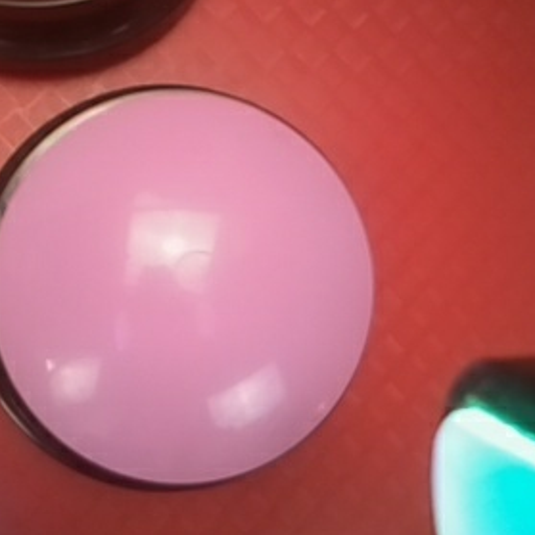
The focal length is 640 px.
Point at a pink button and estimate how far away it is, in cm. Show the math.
Location: (175, 269)
Opposite edges: (167, 88), (178, 483)
Apparent span = sqrt((178 - 167)^2 + (483 - 88)^2) = 395 px
Physical span ≈ 6.8 cm
Depth = focal length * physical span / apparent span = 640 * 6.8 / 395 = 11.0 cm
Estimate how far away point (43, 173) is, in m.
0.106
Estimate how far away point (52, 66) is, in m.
0.133
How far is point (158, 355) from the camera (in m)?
0.105
